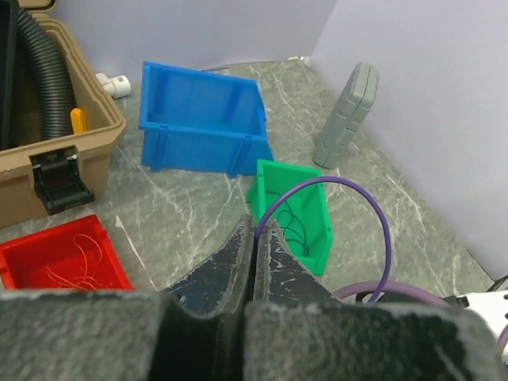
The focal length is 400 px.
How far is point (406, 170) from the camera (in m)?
0.96
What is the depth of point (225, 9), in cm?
80.6
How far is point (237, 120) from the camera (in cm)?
81.9
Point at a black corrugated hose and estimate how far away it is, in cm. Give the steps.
Pixel: (47, 60)
Endpoints: (33, 74), (66, 66)
Apparent span = sqrt((66 - 33)**2 + (74 - 66)**2) = 34 px
Real span ~ 4.4 cm
Depth = focal length * real span / apparent span = 400 * 4.4 / 34 = 51.8 cm
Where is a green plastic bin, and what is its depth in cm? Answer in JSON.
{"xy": [303, 214], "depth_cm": 74.2}
